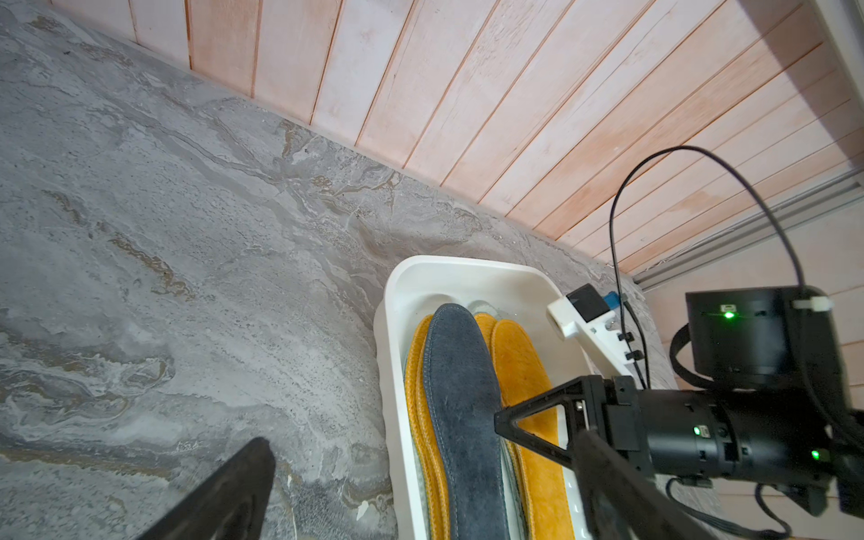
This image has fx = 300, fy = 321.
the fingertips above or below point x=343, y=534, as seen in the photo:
above
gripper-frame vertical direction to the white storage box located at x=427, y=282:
down
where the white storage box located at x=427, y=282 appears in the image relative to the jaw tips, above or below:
above
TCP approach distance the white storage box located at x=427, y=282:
22 centimetres
